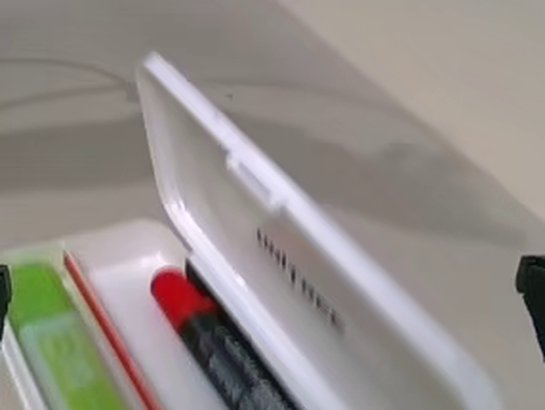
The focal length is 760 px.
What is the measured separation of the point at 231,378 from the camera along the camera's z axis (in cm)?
27.4

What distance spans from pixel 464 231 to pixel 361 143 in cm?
9.7

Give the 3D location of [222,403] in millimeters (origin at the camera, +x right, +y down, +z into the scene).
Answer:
(-20, 76, 284)

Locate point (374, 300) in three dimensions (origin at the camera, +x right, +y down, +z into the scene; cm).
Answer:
(2.6, 2.5, 19.8)

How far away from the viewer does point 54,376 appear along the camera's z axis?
0.882 feet

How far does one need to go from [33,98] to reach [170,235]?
0.183 m

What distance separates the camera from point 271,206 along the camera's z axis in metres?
0.227

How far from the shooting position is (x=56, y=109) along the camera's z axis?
0.459 meters

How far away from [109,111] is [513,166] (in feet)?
0.824

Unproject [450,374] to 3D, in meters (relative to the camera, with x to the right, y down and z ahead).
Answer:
(0.041, 0.039, 0.175)

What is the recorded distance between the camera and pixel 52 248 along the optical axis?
0.340m

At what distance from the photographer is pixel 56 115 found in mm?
454

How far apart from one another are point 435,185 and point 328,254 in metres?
0.243

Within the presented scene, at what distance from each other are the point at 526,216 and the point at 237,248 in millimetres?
204

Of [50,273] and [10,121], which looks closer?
[50,273]

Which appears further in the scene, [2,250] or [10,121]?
[10,121]

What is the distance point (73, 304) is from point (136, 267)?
0.136 ft

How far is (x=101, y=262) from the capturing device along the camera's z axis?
33.8cm

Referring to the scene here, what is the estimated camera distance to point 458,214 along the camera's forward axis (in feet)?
1.381

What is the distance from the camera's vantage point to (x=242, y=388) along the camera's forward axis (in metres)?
0.270
